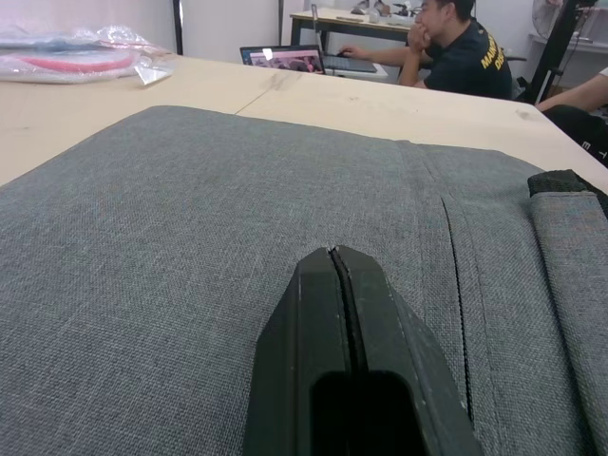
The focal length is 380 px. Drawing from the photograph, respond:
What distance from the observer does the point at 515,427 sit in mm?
75

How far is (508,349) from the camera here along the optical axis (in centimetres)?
9.2

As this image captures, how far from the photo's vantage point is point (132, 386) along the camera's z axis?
8.2 centimetres

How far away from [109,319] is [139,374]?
0.067 feet

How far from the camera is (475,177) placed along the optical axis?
191 millimetres

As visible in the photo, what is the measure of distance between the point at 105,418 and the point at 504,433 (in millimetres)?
81

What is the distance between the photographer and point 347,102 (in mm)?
524

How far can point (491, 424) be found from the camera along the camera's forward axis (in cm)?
7.5

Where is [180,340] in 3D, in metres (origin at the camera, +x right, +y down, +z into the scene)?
(-0.030, 0.028, 0.092)

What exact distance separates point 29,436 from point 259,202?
0.097m

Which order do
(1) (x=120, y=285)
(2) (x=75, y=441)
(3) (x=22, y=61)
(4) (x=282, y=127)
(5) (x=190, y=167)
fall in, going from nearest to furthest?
(2) (x=75, y=441)
(1) (x=120, y=285)
(5) (x=190, y=167)
(4) (x=282, y=127)
(3) (x=22, y=61)

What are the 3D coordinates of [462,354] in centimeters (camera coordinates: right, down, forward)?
(3.9, 3.1, 8.9)

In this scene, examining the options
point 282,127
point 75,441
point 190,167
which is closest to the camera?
point 75,441

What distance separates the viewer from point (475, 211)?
149 mm

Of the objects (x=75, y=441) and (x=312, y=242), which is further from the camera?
(x=312, y=242)

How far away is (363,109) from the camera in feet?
1.633

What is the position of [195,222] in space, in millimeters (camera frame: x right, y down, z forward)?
(-38, -2, 133)

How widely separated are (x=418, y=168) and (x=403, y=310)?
0.137 metres

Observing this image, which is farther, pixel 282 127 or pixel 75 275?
pixel 282 127

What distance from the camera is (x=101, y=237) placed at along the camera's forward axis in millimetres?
123

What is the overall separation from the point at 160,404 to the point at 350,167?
0.136 m

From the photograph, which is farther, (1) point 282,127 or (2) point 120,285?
(1) point 282,127

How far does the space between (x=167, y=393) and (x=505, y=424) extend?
0.072m
